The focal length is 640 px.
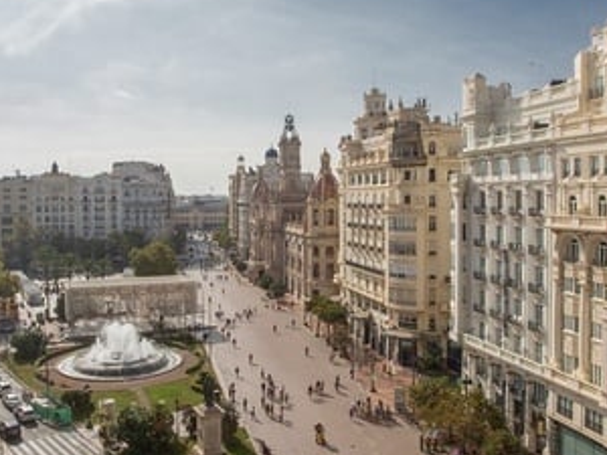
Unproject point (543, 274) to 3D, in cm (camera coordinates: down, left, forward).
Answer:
(240, -1233, 3466)

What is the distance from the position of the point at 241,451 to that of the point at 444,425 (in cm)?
1024

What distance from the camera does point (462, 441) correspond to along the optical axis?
33.1 m

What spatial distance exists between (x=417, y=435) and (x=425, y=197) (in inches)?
768

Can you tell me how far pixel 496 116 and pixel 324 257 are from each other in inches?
1356

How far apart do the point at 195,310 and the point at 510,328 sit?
116 feet

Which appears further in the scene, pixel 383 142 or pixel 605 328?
pixel 383 142

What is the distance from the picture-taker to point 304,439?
1421 inches

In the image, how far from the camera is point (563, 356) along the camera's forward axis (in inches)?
1295

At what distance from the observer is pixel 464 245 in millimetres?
42535

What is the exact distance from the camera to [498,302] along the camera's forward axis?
38.7 meters

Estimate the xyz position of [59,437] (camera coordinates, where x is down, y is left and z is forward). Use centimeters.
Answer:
(1178, 1369, 3494)

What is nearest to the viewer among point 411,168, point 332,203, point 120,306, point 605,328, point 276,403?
point 605,328

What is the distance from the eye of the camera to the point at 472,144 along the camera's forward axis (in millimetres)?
41754

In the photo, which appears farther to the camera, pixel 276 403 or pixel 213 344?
pixel 213 344

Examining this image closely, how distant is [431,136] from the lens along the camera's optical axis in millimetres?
50998

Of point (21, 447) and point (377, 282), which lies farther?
point (377, 282)

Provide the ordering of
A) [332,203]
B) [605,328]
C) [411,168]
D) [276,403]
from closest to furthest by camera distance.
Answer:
[605,328] < [276,403] < [411,168] < [332,203]

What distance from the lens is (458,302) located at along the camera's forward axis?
43.3 meters

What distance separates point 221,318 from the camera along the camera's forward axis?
70145mm

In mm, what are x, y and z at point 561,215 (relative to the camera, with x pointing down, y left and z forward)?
(-619, -12495, 32626)

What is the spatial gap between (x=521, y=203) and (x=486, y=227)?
369cm

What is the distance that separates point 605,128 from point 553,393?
13.3 metres
